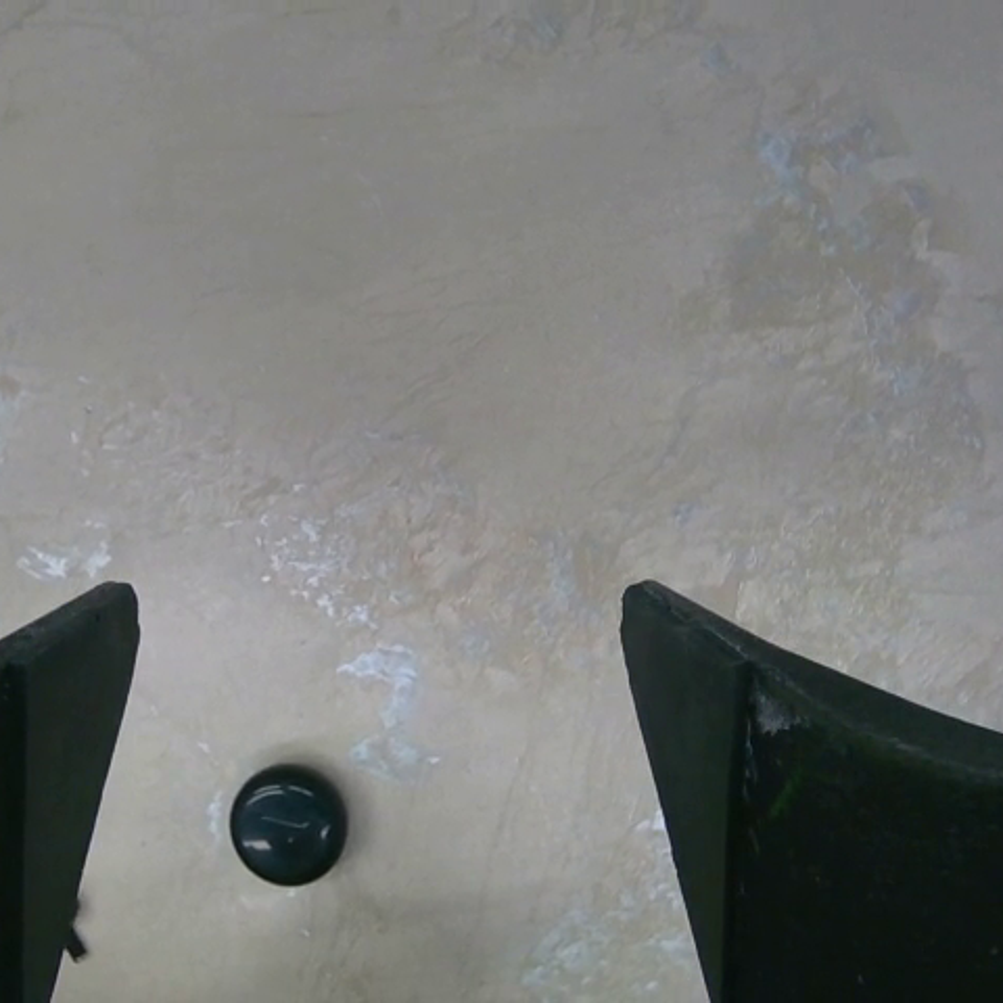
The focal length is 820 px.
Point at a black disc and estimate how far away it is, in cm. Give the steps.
Location: (289, 815)
Edge pixels: (288, 765), (288, 884)
Size in the image = 884 - 765 = 119 px
Real size ~ 4.8 cm
Distance = focal length * real size / size in the image = 820 * 4.8 / 119 = 33.1 cm
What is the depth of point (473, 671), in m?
0.335
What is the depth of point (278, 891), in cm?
35.1
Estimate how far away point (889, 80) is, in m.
0.305
